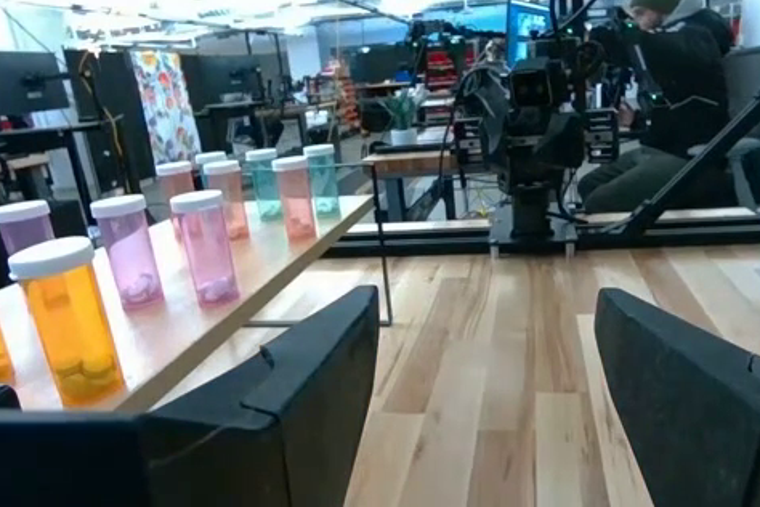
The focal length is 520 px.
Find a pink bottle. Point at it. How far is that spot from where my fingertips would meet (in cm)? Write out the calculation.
Where the fingertips would meet: at (498, 313), depth ≈ 11.0 cm
Pink bottle: at (117, 212), depth ≈ 27.2 cm
Ahead = object depth − fingertip depth = 27.2 − 11.0 = 16.2 cm
Right of the fingertips ≈ -18.5 cm
Down from the fingertips ≈ -2.4 cm
Total distance = √(ahead² + right² + down²) = √(16.2² + (-18.5)² + (-2.4)²) = 24.7 cm
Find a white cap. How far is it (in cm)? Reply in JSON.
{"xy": [53, 257], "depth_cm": 19.0}
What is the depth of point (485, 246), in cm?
76.9
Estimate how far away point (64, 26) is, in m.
4.504
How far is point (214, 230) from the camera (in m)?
0.272
